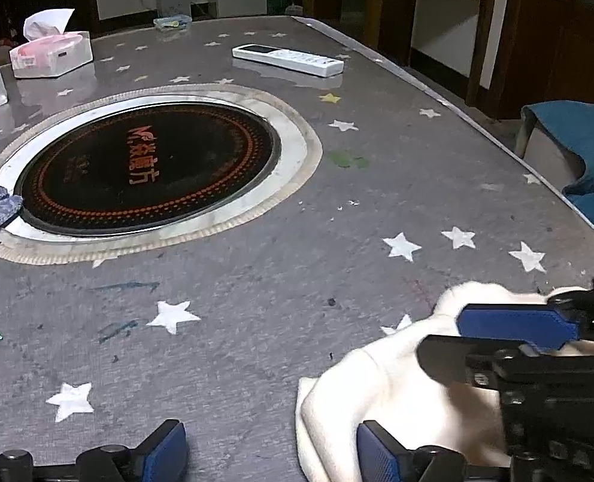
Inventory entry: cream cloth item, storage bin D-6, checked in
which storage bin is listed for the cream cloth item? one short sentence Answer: The cream cloth item is listed in bin D-6.
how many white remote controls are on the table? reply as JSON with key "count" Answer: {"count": 1}
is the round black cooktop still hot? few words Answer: Can't tell from a photo
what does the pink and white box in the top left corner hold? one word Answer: Tissues
The cream garment at (365,398) closer than 10cm to the lens? Answer: No
